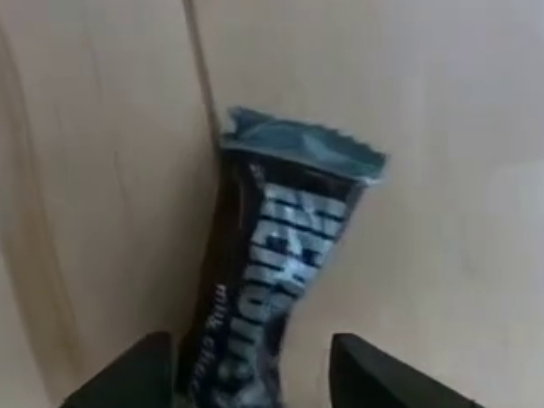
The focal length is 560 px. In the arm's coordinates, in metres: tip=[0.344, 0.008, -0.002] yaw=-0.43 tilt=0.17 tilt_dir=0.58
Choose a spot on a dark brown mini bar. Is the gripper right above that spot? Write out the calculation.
Dark brown mini bar: at (262, 315)
Going straight down, the gripper lands at: (266, 366)
Error right in the image: about -0.003 m
Error up in the image: about 0.013 m
Image right, in the arm's axes = (cos(yaw), sin(yaw)) = (cos(-0.43), sin(-0.43)) = (0.909, -0.417)
Image up, in the arm's axes = (-sin(yaw), cos(yaw)) = (0.417, 0.909)
Move = error right * image right + error up * image up = -0.003 * (0.909, -0.417) + 0.013 * (0.417, 0.909) = (0.003, 0.013) m
Target = tip + move = (0.344, 0.008) + (0.003, 0.013) = (0.347, 0.021) m
Distance to move = sqrt(0.003^2 + 0.013^2) = 0.013 m
Lined up (within 0.02 m)? 0.013 < 0.02, so yes
